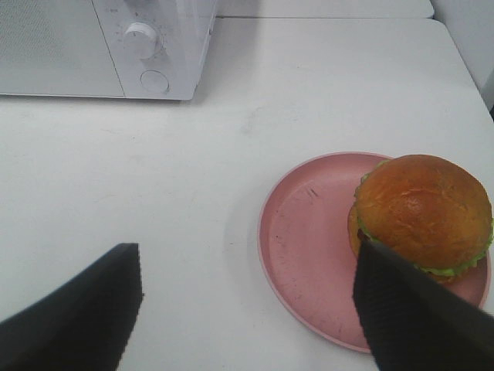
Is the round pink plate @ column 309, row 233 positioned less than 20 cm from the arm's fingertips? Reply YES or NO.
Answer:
NO
